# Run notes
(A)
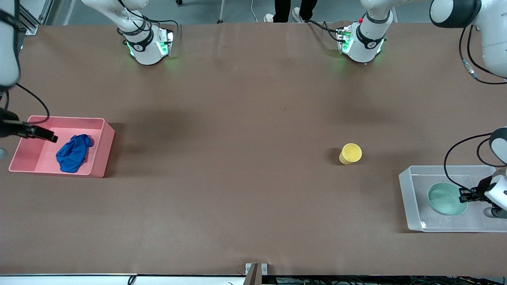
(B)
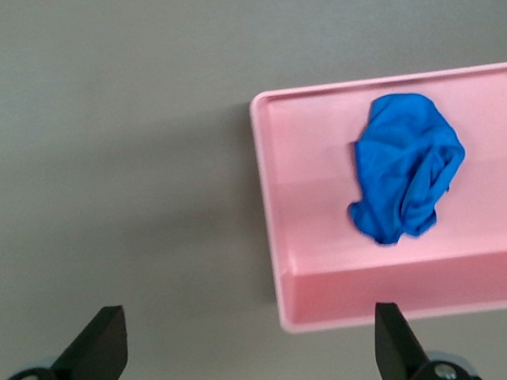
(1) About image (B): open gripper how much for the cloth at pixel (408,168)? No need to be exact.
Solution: Somewhere near 109 millimetres.
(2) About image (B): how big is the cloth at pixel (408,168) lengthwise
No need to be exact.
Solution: Probably 165 millimetres.
